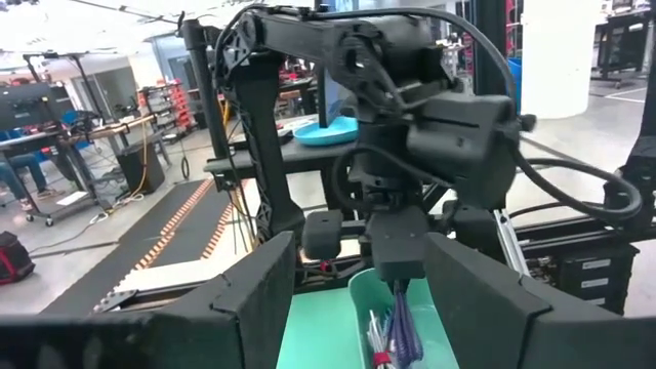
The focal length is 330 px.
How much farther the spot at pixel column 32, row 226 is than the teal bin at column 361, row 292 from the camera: 3.53 meters.
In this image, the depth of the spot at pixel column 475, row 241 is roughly 0.34 meters.
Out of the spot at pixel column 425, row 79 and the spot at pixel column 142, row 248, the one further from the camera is the spot at pixel column 142, row 248.
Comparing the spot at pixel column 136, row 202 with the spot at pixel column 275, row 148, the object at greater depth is the spot at pixel column 136, row 202.
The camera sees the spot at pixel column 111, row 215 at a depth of 3.92 meters.
